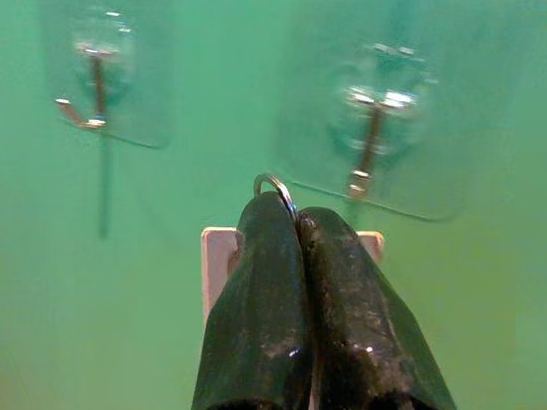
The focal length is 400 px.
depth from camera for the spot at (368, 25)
10.4 centimeters
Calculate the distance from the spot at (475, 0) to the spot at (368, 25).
2.5 centimeters
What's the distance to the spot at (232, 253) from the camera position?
10.5 centimeters
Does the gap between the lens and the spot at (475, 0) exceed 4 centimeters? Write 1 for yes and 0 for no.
1
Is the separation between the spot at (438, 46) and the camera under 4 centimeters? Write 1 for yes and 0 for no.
0
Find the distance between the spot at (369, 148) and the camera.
11.5 centimeters
